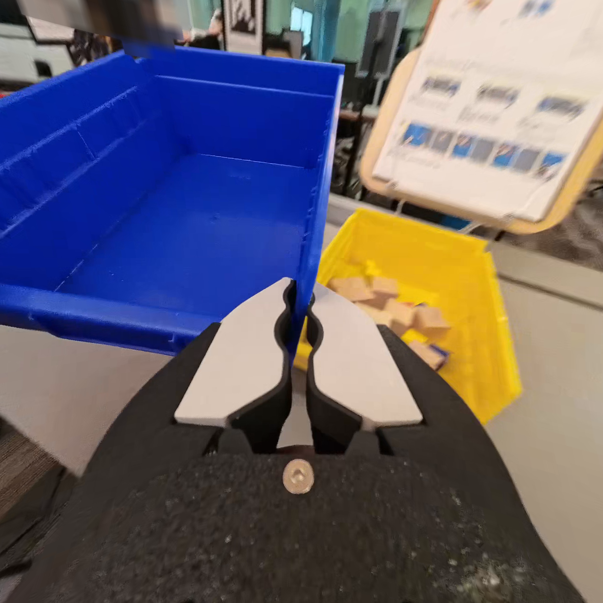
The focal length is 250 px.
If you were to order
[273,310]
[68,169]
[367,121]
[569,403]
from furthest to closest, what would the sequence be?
[367,121] > [569,403] > [68,169] > [273,310]

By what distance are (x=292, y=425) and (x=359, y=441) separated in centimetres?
23.5

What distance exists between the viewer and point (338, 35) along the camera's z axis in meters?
4.793

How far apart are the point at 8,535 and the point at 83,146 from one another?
104.5 cm

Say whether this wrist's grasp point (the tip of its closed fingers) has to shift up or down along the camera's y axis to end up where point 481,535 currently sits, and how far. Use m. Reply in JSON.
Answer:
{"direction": "down", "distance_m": 0.049}

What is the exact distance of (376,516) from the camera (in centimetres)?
4.4

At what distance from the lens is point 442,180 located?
44.2 cm

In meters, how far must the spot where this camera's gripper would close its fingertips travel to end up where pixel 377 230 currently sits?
0.352

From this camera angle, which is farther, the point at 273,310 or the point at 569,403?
the point at 569,403

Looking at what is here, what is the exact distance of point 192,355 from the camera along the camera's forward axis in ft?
0.265

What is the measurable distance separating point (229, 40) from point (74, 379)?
1225 mm

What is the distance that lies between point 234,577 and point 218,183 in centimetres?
32.5

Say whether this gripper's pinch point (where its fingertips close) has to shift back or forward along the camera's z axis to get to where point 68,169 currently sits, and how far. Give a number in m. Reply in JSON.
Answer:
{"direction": "forward", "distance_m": 0.055}

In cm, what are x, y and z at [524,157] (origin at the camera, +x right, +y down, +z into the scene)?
(35.6, -23.1, 40.4)

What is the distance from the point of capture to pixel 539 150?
0.397 metres

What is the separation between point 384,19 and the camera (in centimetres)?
142.2

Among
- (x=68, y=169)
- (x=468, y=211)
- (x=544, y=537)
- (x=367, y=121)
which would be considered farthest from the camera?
(x=367, y=121)

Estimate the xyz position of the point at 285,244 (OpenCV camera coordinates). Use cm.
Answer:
(-1.6, -5.6, 24.8)

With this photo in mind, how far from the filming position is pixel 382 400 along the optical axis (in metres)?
0.068

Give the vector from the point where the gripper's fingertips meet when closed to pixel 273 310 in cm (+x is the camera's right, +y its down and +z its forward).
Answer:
(-1.0, 1.3, -4.2)

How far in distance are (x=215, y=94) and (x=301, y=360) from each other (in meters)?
0.306

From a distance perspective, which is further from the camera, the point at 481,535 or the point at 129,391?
the point at 129,391

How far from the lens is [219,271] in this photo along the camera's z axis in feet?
0.735

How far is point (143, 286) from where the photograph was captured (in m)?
0.210

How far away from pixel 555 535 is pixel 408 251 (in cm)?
37.1

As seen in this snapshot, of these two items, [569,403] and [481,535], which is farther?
[569,403]

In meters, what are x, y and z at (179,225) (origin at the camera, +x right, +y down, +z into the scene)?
(-0.121, -0.076, 0.251)
